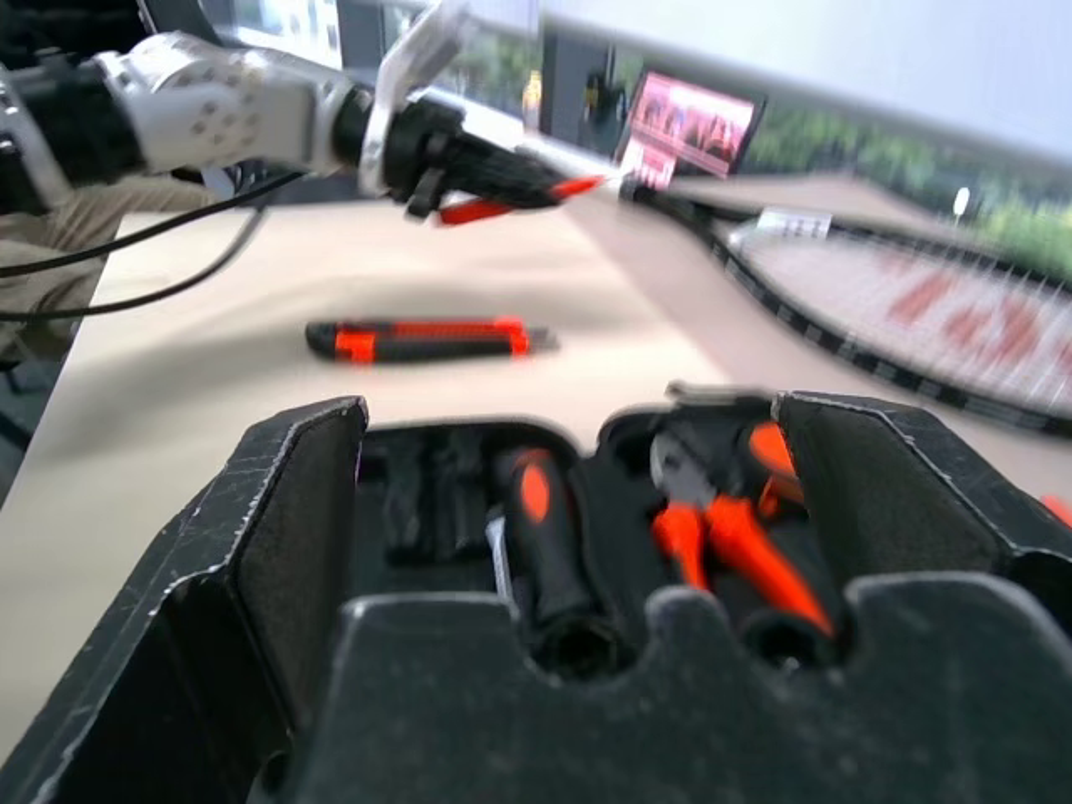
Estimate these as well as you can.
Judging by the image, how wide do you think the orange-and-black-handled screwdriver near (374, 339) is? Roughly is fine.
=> about 0.03 meters
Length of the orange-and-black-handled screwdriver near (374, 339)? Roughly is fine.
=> about 0.16 meters
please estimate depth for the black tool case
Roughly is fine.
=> about 0.05 meters
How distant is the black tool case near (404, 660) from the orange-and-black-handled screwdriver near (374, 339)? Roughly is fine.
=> about 0.37 meters
